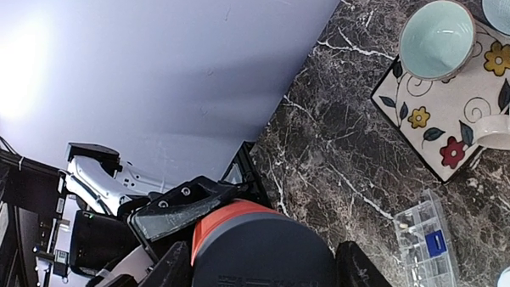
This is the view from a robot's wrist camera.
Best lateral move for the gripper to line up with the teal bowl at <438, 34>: right.
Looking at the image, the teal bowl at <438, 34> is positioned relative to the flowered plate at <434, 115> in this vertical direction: up.
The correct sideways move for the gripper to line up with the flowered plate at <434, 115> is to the right.
